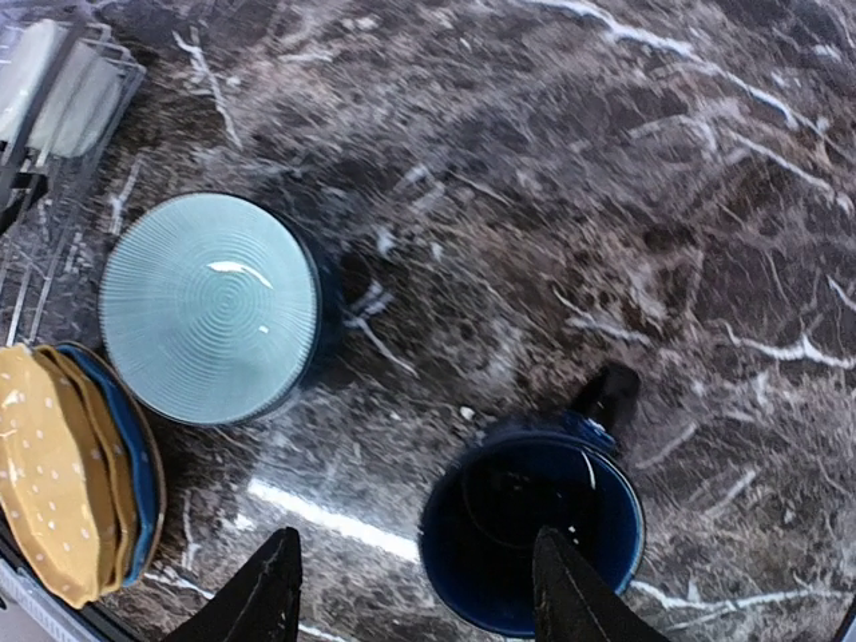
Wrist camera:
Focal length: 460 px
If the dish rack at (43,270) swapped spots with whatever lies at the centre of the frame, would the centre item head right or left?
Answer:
left
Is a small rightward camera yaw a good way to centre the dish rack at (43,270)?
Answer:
no
